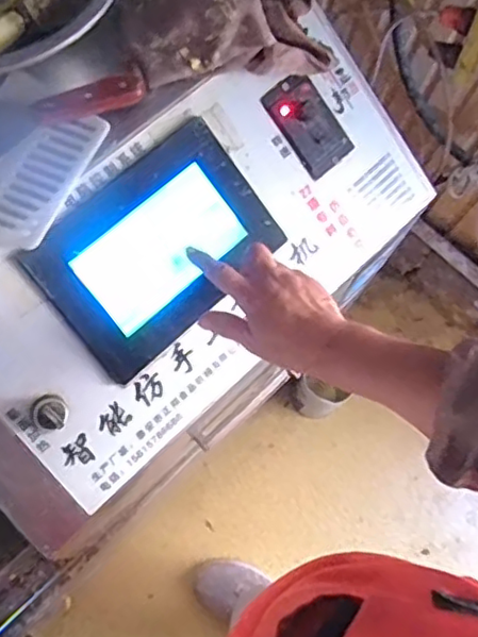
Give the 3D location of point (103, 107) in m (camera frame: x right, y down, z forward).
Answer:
(-0.123, -0.193, 0.587)

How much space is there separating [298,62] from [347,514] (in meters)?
0.972

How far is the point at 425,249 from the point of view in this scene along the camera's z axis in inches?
58.51

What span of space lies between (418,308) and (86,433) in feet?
3.479

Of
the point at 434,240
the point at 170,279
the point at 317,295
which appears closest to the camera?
the point at 317,295

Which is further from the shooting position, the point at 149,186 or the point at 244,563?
the point at 244,563

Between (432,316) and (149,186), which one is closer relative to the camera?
(149,186)

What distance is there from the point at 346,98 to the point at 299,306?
0.273m

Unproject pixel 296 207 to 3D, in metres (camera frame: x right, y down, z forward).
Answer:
(0.057, -0.111, 0.660)

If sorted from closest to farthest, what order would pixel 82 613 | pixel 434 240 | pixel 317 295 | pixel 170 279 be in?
pixel 317 295, pixel 170 279, pixel 82 613, pixel 434 240

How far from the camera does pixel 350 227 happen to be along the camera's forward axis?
27.19 inches

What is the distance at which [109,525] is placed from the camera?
804 millimetres

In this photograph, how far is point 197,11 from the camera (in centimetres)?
57.6

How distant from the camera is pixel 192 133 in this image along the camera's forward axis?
23.82 inches

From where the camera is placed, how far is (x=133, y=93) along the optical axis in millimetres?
584

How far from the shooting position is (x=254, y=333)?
54.6cm

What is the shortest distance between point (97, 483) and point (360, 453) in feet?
2.819

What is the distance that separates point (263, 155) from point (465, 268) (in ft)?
3.147

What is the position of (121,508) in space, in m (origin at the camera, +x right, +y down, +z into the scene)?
(-0.142, 0.230, 0.805)

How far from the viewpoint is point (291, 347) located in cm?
52.9

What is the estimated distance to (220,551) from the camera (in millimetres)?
1296

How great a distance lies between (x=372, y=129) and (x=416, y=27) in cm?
50.7

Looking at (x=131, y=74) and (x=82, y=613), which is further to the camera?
(x=82, y=613)
